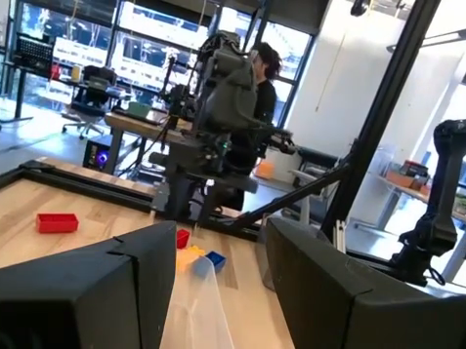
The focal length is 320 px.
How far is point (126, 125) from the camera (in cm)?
201.9
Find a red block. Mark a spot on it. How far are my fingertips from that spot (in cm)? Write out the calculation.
Where the fingertips would meet: at (221, 233), depth: about 11.0 cm
Red block: at (55, 223), depth: about 54.6 cm
Ahead = object depth - fingertip depth = 54.6 - 11.0 = 43.6 cm
Right of the fingertips: about -24.7 cm
Down from the fingertips: about 5.9 cm
Distance = sqrt(ahead^2 + right^2 + down^2) = sqrt(43.6^2 + (-24.7)^2 + 5.9^2) = 50.5 cm
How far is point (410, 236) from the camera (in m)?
0.80
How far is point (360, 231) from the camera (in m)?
3.83
